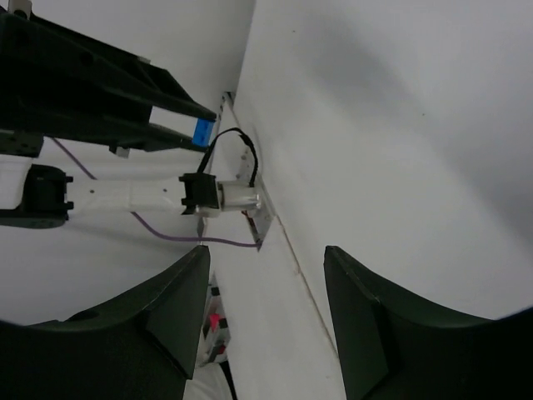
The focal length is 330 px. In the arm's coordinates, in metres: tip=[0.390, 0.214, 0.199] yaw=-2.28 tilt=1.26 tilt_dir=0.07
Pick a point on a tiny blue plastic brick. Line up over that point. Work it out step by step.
Tiny blue plastic brick: at (204, 127)
Spot straight below the gripper: (529, 218)
Gap right in the image ≈ -0.077 m
Gap up in the image ≈ 0.063 m
Image right, in the arm's axes = (cos(yaw), sin(yaw)) = (cos(-2.28), sin(-2.28)) = (-0.651, -0.759)
Image up, in the arm's axes = (-sin(yaw), cos(yaw)) = (0.759, -0.651)
Move = gap right × image right + gap up × image up = -0.077 × (-0.651, -0.759) + 0.063 × (0.759, -0.651) = (0.098, 0.017) m
Target = tip + move = (0.390, 0.214) + (0.098, 0.017) = (0.488, 0.231) m
Distance to move = √(0.098² + 0.017²) = 0.099 m
Lined up before the move (within 0.02 m)? 0.099 ≥ 0.02, so no
